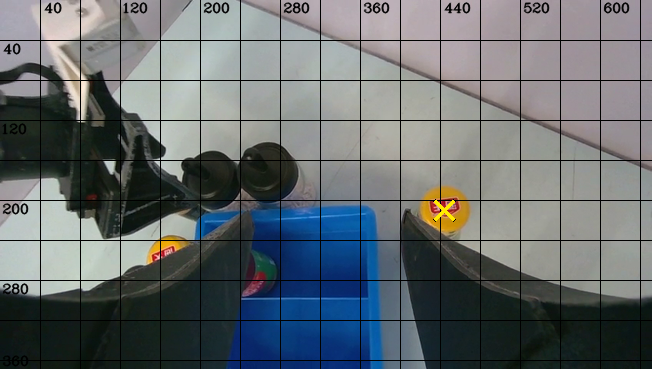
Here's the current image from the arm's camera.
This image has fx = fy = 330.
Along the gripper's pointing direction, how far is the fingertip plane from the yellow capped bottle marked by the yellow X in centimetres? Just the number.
4.5
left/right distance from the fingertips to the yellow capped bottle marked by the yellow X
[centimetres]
7.9 to the right
